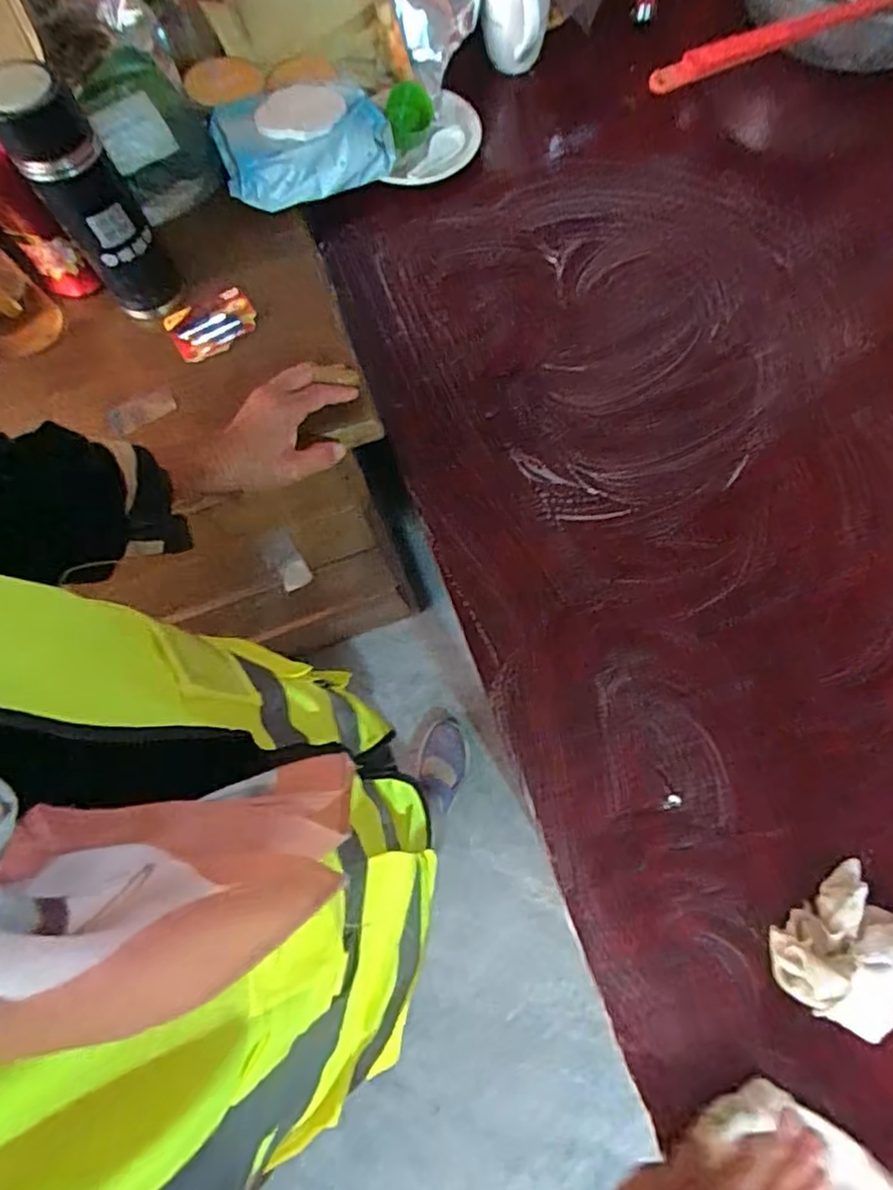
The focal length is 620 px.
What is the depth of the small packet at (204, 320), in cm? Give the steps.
Endpoints: (173, 345), (252, 303)
Real size ≈ 8.7 cm
Size in pixels = sqrt((252 - 173)^2 + (345 - 303)^2) = 89 px
Distance from the camera = focal length * real size / size in pixels = 620 * 8.7 / 89 = 60.6 cm
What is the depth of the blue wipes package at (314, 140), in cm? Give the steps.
Endpoints: (223, 168), (387, 121)
Real size ≈ 18.4 cm
Size in pixels = sqrt((387 - 223)^2 + (168 - 121)^2) = 171 px
Distance from the camera = focal length * real size / size in pixels = 620 * 18.4 / 171 = 66.7 cm
